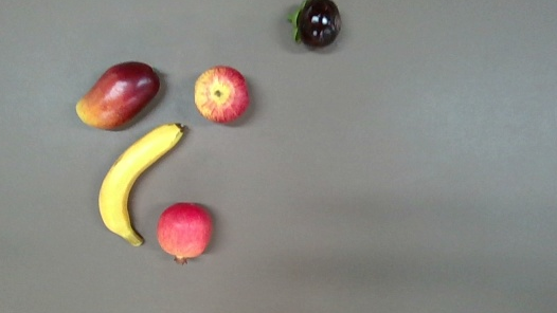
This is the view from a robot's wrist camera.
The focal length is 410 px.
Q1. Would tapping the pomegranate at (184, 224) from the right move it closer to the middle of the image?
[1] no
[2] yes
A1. 1

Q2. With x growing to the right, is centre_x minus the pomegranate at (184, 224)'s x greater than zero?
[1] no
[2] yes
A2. 2

